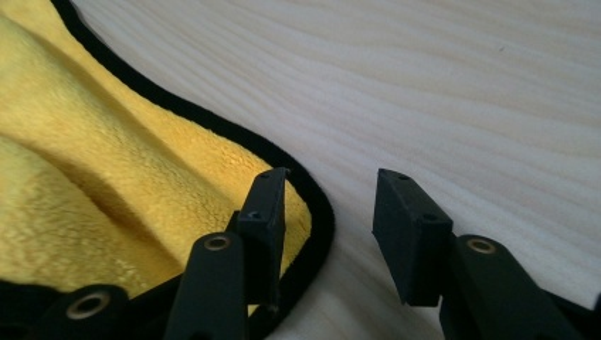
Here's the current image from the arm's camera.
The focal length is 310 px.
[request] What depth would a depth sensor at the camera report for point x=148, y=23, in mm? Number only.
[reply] 200
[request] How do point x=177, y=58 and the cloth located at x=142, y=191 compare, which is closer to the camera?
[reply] cloth located at x=142, y=191
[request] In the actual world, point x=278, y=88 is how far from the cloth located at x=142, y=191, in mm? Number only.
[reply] 79
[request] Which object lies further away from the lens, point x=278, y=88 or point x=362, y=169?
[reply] point x=278, y=88
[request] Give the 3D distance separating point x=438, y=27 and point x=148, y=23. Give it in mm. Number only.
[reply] 177
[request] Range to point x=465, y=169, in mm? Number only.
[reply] 120
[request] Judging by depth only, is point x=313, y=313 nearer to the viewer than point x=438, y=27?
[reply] Yes.
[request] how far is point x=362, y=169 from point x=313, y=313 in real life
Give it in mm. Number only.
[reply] 59
